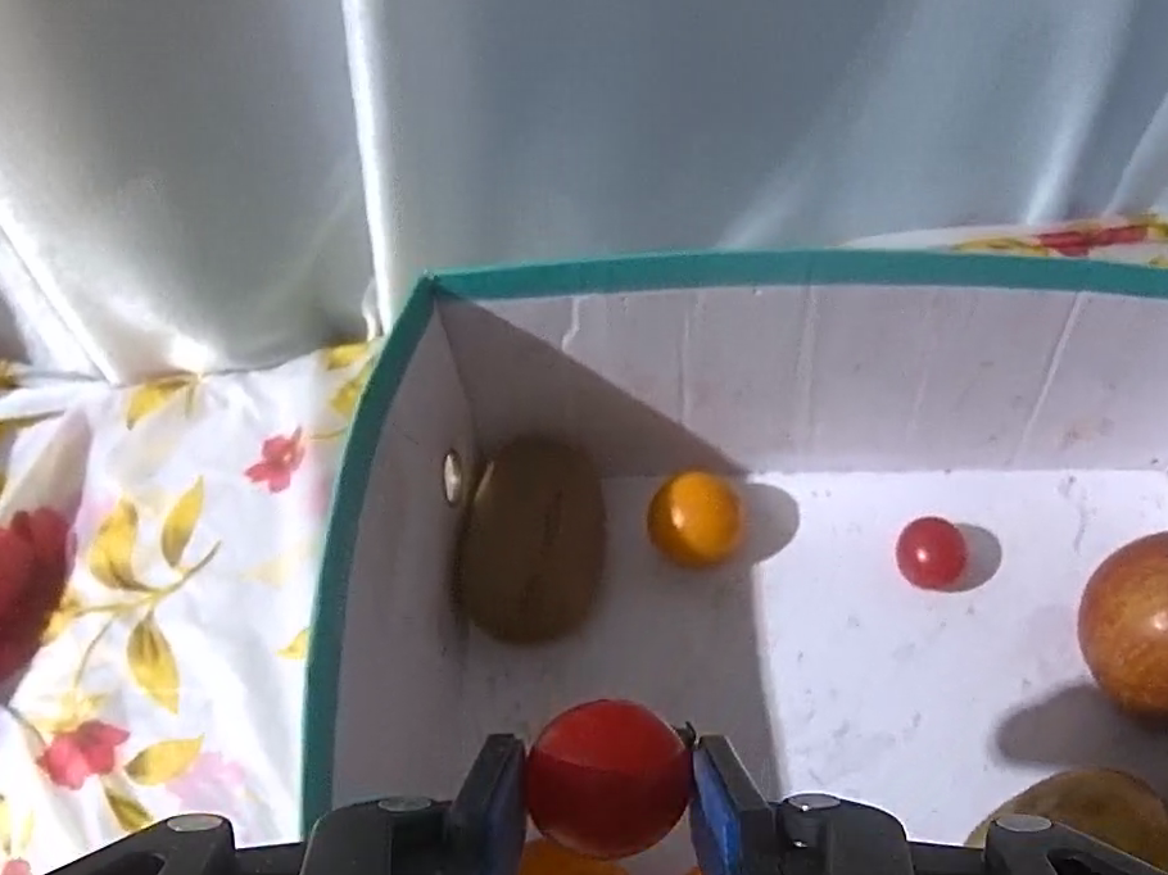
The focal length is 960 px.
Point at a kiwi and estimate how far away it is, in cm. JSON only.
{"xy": [535, 558], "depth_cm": 30.5}
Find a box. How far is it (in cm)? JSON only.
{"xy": [856, 267], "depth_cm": 27.0}
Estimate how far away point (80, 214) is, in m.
0.308
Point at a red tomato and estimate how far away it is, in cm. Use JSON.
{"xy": [606, 796], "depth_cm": 12.7}
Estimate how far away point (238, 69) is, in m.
0.285
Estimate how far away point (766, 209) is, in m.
0.397
